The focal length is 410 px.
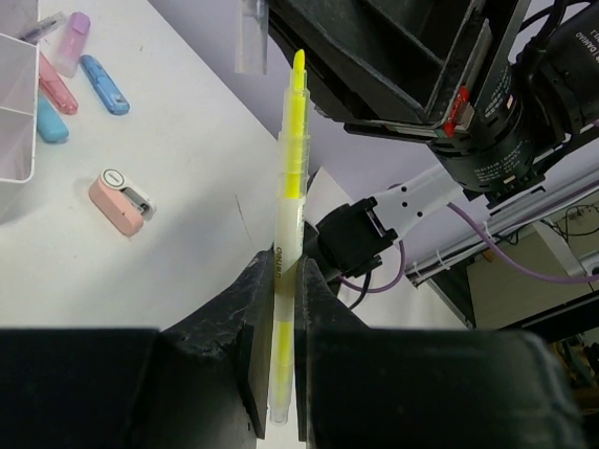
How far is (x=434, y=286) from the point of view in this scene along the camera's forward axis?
948mm

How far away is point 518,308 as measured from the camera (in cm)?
334.9

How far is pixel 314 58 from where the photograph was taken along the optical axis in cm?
15.0

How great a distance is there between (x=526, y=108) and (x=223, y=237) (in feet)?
1.253

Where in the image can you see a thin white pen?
(252,27)

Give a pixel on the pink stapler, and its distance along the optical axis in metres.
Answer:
(121, 202), 0.404 metres

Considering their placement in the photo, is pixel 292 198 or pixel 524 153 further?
pixel 524 153

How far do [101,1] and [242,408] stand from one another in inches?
27.58

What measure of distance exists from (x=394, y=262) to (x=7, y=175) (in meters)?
0.692

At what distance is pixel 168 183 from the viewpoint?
0.501m

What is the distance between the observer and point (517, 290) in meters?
3.496

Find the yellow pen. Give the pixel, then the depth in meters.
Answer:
(290, 164), 0.130 meters

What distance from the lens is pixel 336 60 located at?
13.9 centimetres

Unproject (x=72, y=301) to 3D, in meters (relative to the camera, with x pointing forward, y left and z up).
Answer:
(0.346, 0.191, -0.065)

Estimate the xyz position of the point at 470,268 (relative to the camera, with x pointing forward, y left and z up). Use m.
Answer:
(4.152, -1.739, -0.446)

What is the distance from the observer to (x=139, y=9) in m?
0.659

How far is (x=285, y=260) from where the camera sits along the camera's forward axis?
131 millimetres

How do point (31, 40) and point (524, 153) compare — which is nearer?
point (524, 153)

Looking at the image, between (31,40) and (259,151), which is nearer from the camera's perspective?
(31,40)

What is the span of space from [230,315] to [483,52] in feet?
0.477
